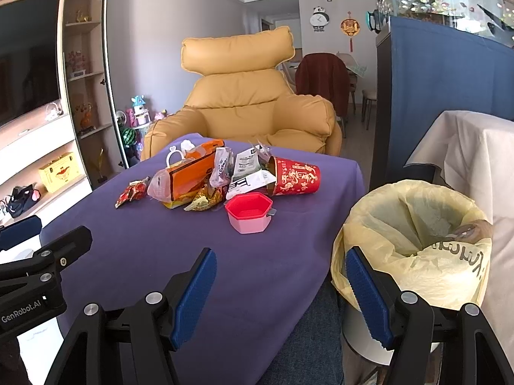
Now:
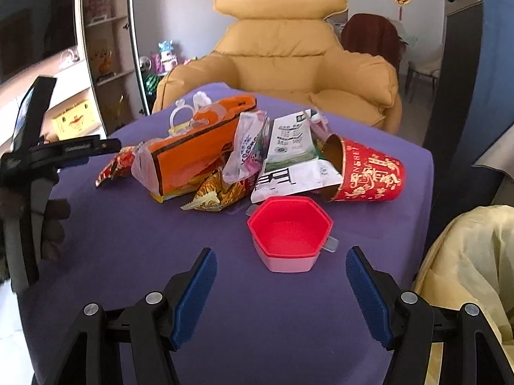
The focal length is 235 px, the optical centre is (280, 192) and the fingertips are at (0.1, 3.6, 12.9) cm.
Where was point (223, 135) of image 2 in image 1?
[206, 164]
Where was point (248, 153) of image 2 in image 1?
[222, 170]
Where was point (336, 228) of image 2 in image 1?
[279, 209]
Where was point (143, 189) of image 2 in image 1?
[156, 202]
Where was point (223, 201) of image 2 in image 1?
[210, 202]
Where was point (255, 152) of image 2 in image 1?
[226, 172]
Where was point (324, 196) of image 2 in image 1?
[269, 192]
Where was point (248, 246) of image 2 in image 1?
[227, 224]
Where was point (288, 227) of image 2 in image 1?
[248, 206]
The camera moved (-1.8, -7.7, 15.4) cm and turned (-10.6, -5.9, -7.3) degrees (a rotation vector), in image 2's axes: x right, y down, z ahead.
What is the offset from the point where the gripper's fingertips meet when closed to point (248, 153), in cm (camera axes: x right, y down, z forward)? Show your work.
In image 1: (222, 170)
Lens distortion: too large to triangulate
Depth ≈ 18.7 cm
Right of the camera ≈ -2.7 cm
Down from the camera ≈ -3.2 cm
From the fingertips = (right, down, depth) - fingertips = (-2.7, -3.2, 18.7) - (0.1, 3.6, 12.9) = (-2.8, -6.8, 5.8) cm
Is that point where the fingertips would close? no
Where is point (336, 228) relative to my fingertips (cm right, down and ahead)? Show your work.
In image 1: (279, 209)
Lens distortion: small
Without the rotation = (279, 209) rotated by (10.6, 5.9, 7.3) degrees = (304, 167)
Parallax in y = 167 - 228 = -61 px
Pixels from centre = 167 - 192 = -25 px
Depth = (focal length · move down - pixels from centre · move ahead) / parallax = (235 · (-7.7) - (-25) · 15.4) / (-61) = (-1809.5 - (-385)) / (-61) = -1424.5 / (-61) = 23.4 cm
Right of the camera ≈ 5.7 cm
Down from the camera ≈ 3.6 cm
From the fingertips = (right, down, depth) - fingertips = (5.7, 3.6, 23.4) - (0.1, 3.6, 12.9) = (5.6, 0.0, 10.5) cm
Is that point where the fingertips would close? no
